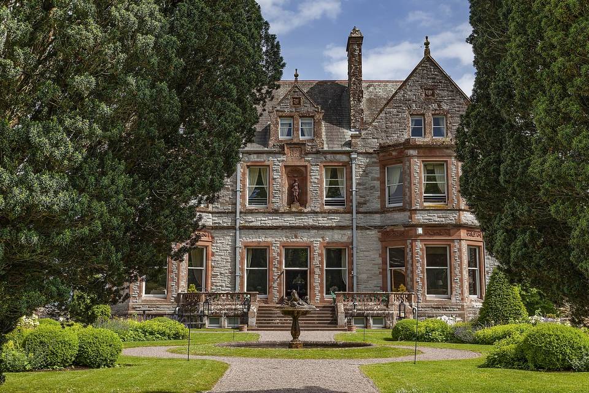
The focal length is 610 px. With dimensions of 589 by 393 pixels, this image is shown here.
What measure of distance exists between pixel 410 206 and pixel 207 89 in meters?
17.9

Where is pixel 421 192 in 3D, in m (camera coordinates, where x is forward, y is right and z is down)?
(27.08, 5.66, -0.18)

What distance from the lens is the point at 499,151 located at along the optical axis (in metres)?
9.97

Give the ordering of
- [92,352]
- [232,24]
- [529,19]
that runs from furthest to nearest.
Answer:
[92,352] → [232,24] → [529,19]

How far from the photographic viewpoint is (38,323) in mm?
16453

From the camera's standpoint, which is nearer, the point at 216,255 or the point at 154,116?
the point at 154,116

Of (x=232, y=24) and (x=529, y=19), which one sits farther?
(x=232, y=24)

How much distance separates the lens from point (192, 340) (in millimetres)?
19891

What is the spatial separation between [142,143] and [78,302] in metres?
2.67

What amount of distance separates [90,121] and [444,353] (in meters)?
12.4

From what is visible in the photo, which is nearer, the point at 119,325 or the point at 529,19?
the point at 529,19

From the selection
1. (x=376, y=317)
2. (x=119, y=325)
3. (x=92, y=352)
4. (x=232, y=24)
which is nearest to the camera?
(x=232, y=24)

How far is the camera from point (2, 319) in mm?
8469

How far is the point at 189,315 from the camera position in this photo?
908 inches

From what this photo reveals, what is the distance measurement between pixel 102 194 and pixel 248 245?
66.7 feet

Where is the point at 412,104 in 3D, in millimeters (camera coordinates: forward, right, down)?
(28531, 5556, -4344)

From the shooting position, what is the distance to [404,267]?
88.9 feet

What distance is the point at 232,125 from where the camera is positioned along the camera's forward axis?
34.7 feet

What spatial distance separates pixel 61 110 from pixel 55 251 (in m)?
1.75

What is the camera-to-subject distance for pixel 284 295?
92.1 ft

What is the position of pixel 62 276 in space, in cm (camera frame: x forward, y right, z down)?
(827, -316, 109)

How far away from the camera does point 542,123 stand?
26.6ft

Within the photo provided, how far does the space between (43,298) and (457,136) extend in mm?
7634
